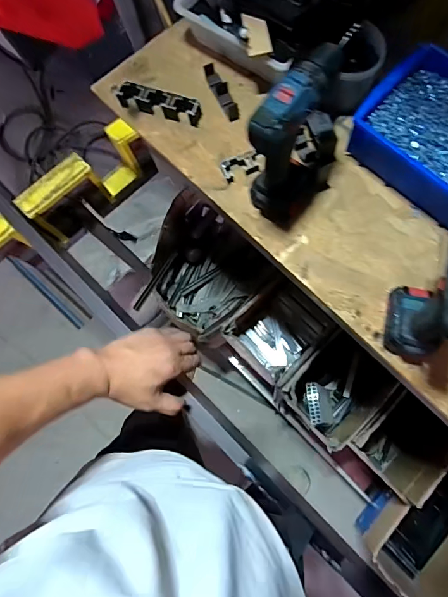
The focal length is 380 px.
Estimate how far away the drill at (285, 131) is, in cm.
53.0
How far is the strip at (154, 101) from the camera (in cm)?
64.1
